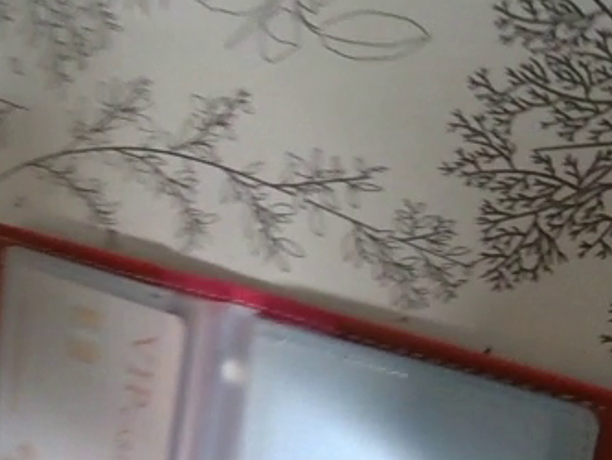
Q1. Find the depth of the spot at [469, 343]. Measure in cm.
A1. 12.2 cm.

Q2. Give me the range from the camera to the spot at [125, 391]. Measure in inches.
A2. 6.3 in.

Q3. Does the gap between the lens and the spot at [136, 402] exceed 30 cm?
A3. No.

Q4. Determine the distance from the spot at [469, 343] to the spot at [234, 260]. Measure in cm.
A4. 5.0 cm.

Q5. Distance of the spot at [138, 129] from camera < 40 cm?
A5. Yes.

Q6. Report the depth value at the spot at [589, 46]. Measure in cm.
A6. 11.3 cm.

